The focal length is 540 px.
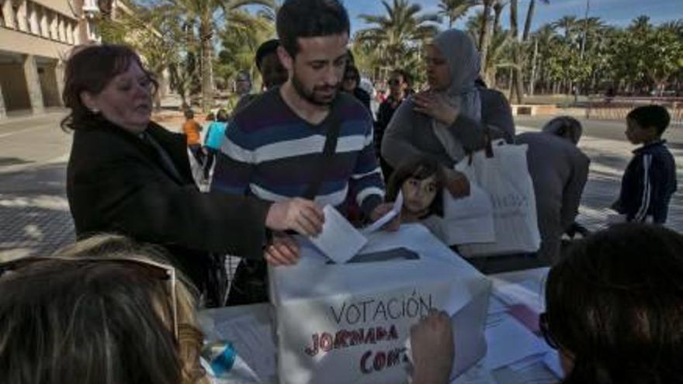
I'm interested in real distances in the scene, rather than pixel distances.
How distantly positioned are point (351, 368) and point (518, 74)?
32.6m

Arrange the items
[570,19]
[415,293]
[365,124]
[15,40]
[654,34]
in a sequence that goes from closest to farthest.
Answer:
1. [415,293]
2. [365,124]
3. [15,40]
4. [654,34]
5. [570,19]

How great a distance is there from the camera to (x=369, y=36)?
37.1m

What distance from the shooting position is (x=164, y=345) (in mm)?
789

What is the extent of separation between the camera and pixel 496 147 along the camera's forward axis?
216 centimetres

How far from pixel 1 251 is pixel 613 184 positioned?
26.1 feet

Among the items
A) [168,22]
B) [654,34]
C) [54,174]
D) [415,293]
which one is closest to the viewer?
[415,293]

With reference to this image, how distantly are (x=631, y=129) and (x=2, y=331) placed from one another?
3.78 meters

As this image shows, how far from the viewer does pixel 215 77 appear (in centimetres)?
4253

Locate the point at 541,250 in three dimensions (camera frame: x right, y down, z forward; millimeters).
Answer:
(881, 257, 2400)

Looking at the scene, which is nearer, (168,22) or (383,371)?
(383,371)

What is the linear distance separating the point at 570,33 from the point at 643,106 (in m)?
65.7

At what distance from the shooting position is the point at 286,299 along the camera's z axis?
3.63ft

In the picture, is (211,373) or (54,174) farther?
(54,174)

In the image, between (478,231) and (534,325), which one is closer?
(534,325)

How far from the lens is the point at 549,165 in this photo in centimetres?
242

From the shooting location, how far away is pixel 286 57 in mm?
1740

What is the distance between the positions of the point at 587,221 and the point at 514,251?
174 inches

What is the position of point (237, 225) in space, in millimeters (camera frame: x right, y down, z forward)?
(-259, 83, 1362)

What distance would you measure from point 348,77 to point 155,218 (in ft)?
8.90

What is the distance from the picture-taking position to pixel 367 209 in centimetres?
188

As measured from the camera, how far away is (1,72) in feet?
97.0

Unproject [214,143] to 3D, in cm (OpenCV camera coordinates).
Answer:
(-169, -65, 726)
